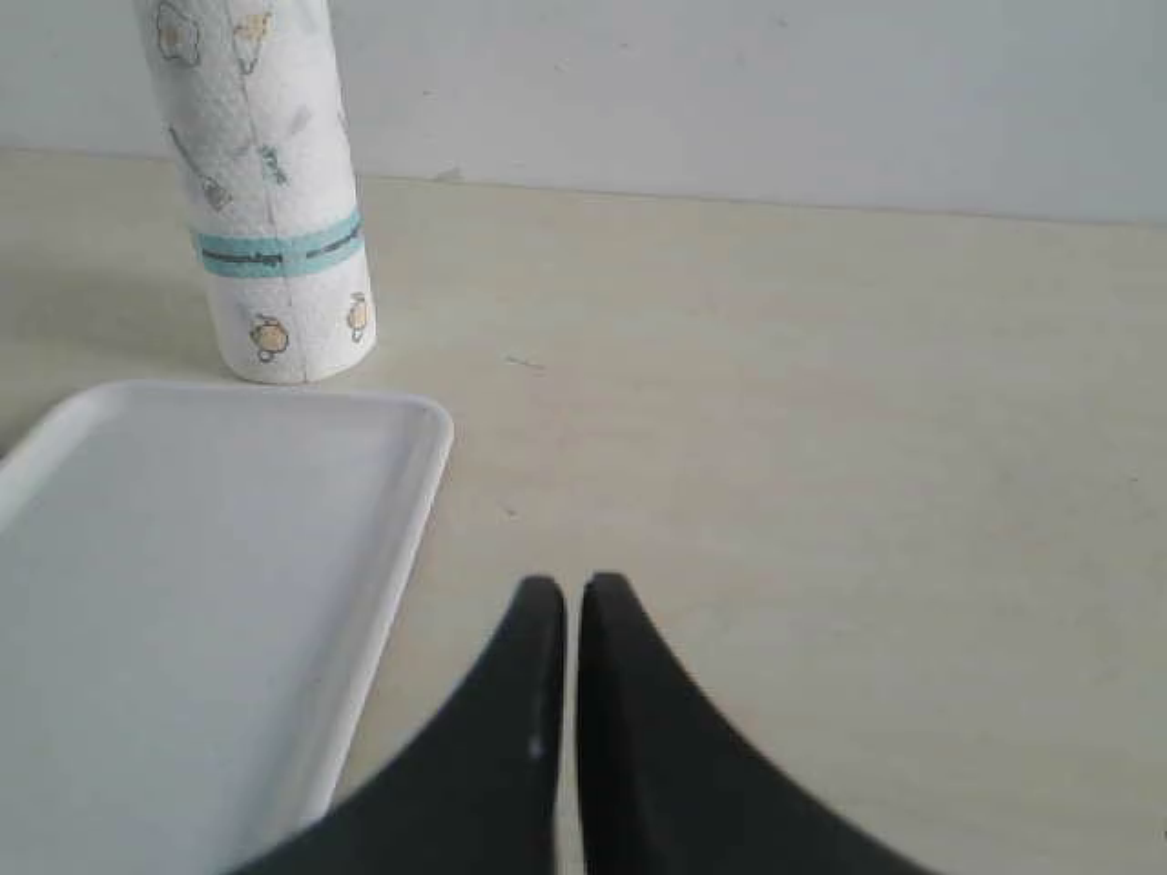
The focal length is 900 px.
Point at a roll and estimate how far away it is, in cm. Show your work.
Position in the image: (263, 201)
Endpoints: (189, 197), (352, 170)
Size in pixels = sqrt((352 - 189)^2 + (197 - 170)^2) = 165 px
Real size: about 7.6 cm
Depth = focal length * real size / size in pixels = 900 * 7.6 / 165 = 41.5 cm
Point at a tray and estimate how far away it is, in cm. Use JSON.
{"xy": [392, 494], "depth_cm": 39.8}
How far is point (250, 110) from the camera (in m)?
0.392
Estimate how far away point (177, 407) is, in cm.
45.2
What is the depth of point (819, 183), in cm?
64.3
